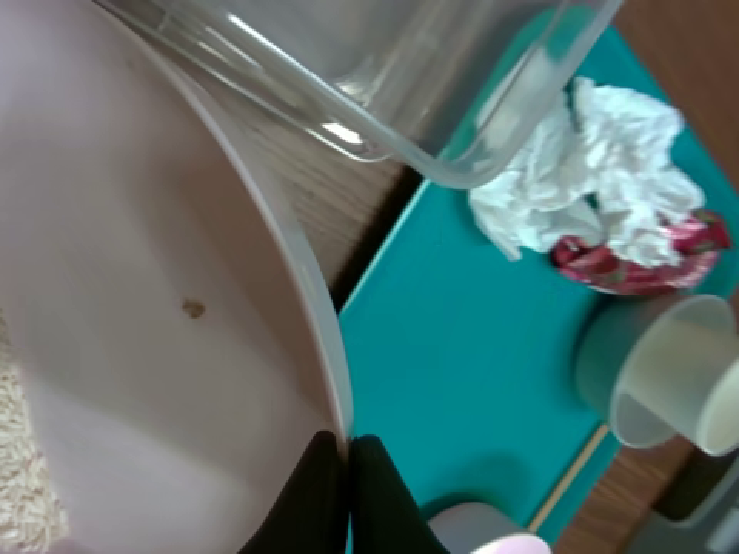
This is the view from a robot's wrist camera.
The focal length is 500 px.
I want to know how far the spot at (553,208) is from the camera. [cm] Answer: approx. 28.3 cm
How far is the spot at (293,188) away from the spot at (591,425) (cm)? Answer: approx. 32.9 cm
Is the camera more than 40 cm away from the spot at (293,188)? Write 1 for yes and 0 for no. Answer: 0
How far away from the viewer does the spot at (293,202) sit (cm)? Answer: approx. 24.6 cm
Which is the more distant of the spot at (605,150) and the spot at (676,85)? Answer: the spot at (676,85)
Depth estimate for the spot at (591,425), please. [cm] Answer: approx. 42.0 cm
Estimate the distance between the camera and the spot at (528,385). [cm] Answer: approx. 36.8 cm
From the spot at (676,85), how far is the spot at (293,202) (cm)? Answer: approx. 26.8 cm
